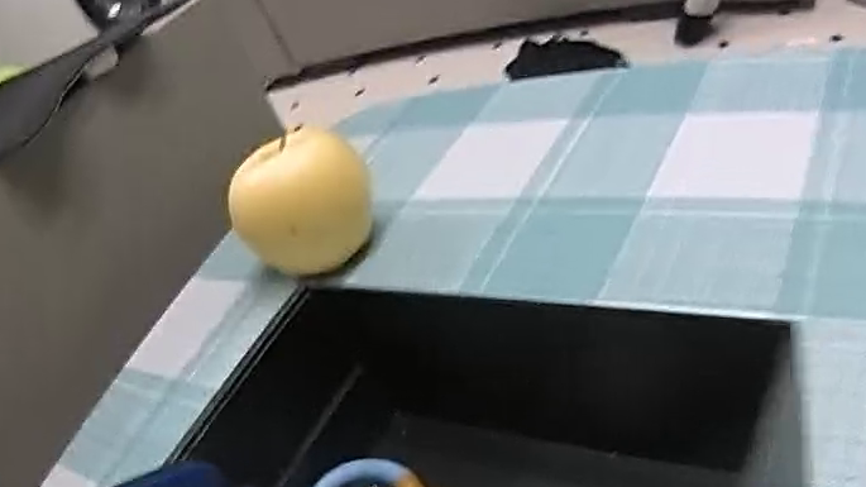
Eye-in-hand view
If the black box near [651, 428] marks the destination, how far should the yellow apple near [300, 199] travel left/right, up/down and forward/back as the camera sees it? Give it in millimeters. 147 millimeters right, 94 millimeters down, 126 millimeters back
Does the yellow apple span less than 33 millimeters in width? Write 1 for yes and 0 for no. 0
